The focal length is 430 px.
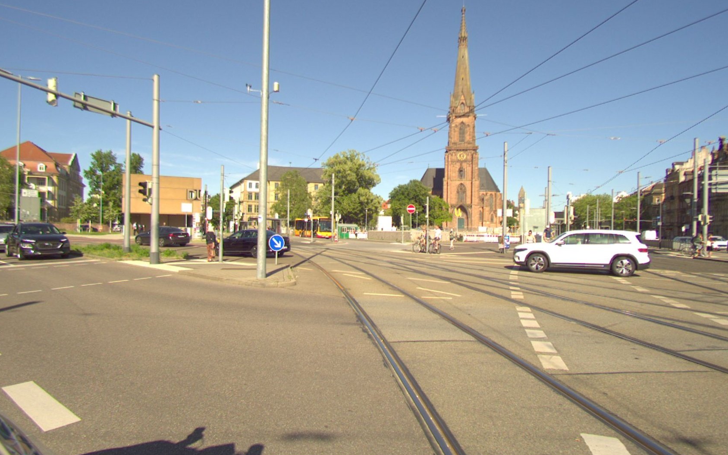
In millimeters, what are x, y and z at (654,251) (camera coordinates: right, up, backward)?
(10004, -786, -14979)

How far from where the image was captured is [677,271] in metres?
17.9

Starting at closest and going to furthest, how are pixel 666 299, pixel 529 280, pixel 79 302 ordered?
pixel 79 302
pixel 666 299
pixel 529 280

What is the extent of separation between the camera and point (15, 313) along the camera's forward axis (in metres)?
7.70

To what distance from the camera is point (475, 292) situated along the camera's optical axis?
1061 centimetres

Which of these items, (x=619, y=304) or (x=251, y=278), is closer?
(x=619, y=304)

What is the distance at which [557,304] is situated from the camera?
8.75m

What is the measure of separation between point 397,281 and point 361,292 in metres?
2.64

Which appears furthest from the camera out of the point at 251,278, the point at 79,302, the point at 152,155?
the point at 152,155

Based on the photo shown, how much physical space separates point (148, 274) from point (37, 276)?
3234mm

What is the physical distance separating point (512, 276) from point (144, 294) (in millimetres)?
11230

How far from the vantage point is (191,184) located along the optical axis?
55.4 metres

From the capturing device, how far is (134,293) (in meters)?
9.99

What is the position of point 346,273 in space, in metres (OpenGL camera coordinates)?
(-0.60, -1.53, -14.65)

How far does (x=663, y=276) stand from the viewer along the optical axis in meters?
15.8

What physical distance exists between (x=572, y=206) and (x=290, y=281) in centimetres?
3094

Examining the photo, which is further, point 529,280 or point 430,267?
point 430,267

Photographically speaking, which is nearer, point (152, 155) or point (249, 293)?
point (249, 293)

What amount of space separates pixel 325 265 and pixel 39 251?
39.0ft

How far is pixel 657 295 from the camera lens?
10.4 meters

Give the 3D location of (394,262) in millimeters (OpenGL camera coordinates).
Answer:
(1487, -1651, -21063)

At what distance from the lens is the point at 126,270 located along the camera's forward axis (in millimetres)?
14826

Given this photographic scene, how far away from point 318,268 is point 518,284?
7849 mm
